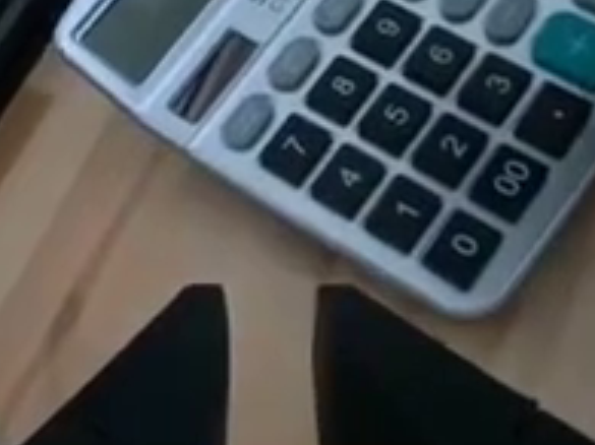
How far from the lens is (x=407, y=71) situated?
0.272m

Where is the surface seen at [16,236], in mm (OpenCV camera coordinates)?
(-89, 4, 307)

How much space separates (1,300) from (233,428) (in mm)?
87

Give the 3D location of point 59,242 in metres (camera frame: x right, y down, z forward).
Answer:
(-0.074, 0.006, 0.302)

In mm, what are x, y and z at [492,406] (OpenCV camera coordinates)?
(15, 14, 78)

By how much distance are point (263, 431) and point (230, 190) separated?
74 mm

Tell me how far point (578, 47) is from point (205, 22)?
103 millimetres

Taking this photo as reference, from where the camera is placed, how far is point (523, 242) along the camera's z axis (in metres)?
0.254

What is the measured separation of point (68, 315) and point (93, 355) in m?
0.016

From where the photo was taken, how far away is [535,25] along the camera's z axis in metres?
0.275

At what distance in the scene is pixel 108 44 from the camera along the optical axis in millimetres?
281

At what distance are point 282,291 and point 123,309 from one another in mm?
48

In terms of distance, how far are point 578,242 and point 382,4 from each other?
0.084 metres

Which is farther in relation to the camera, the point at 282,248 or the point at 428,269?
the point at 282,248

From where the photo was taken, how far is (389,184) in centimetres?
26.1

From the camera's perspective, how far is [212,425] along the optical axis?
0.078 metres

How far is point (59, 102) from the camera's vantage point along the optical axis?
32.8 cm

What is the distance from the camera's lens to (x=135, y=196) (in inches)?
11.89

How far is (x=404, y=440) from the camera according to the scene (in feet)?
0.254

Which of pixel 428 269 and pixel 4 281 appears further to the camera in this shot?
pixel 4 281
